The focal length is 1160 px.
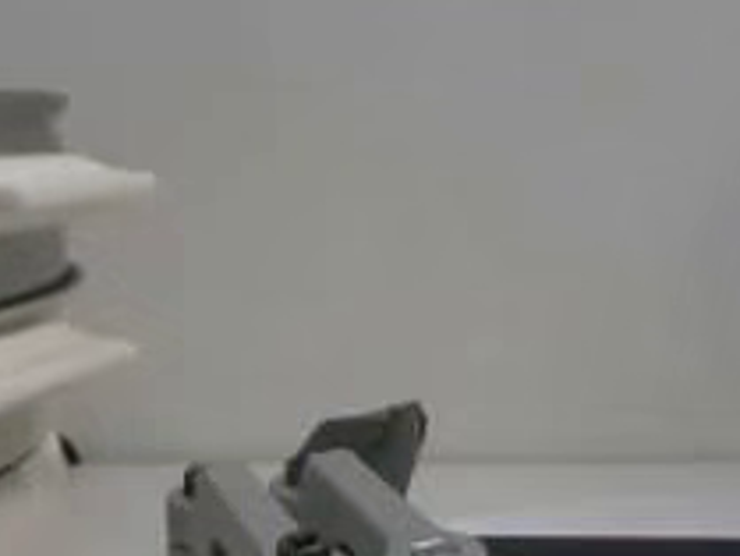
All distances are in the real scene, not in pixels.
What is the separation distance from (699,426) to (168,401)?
1.056 ft

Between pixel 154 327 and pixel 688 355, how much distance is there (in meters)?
0.324

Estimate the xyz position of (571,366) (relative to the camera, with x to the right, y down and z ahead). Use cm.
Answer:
(12.0, 5.2, 68.6)

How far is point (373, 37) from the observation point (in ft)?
2.245

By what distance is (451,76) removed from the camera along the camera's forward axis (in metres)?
0.676

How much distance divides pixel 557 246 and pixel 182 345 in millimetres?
237

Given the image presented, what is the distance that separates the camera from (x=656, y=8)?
638mm

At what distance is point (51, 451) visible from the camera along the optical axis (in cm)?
49.2

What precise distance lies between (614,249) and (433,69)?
15.0cm

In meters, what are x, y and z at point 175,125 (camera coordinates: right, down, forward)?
(-0.113, -0.093, 0.724)

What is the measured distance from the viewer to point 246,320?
732mm

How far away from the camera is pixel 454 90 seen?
676 mm

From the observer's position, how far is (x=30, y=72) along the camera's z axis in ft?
2.441

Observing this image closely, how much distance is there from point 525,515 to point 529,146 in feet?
0.680

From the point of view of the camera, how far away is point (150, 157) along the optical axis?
73.1 cm

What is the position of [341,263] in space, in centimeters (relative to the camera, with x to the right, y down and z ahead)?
(-1.4, -0.9, 71.1)

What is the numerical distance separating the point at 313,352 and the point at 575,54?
238 mm

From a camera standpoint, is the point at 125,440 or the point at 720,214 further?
the point at 125,440

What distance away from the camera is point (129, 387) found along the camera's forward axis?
757 mm
